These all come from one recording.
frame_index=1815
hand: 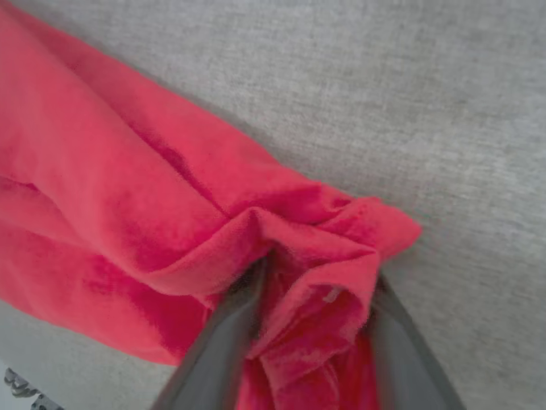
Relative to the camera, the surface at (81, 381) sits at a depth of 16 centimeters.
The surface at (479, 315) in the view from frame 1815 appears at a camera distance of 8 centimeters.
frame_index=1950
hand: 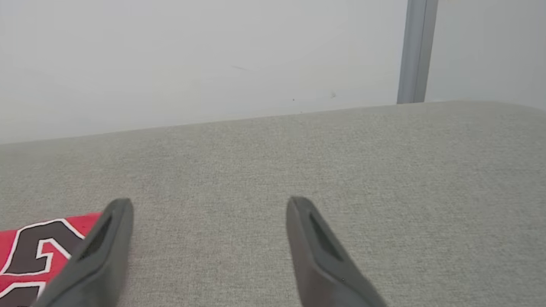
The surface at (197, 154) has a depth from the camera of 38 centimeters.
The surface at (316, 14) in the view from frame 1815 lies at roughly 9 centimeters from the camera.
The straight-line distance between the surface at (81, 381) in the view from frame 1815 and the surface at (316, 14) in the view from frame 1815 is 21 centimeters.
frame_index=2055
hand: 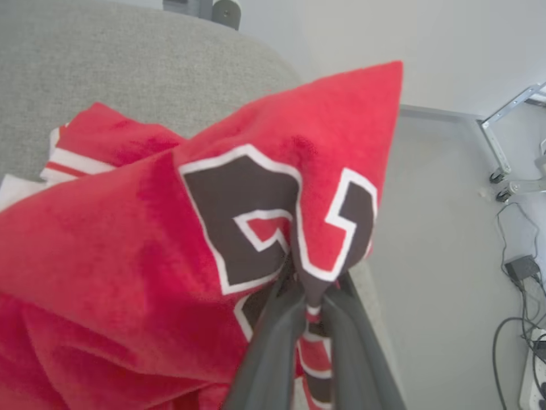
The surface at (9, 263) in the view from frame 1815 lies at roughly 16 centimeters from the camera.
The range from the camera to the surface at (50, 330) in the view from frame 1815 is 16 centimeters.
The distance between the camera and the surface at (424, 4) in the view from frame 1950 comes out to 64 centimeters.
